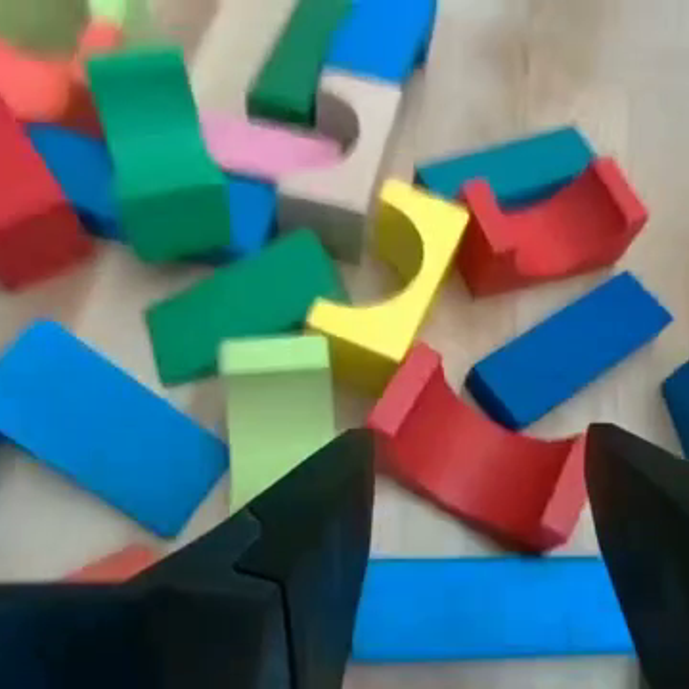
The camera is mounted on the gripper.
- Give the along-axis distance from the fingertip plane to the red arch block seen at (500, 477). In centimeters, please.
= 5.9
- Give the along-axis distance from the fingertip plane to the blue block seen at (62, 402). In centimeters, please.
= 5.0
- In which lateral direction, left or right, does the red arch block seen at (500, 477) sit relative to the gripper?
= right
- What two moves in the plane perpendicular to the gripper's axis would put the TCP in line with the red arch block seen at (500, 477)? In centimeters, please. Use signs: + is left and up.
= -1.3, -4.4
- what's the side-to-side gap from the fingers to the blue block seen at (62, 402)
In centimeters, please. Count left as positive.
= 10.4
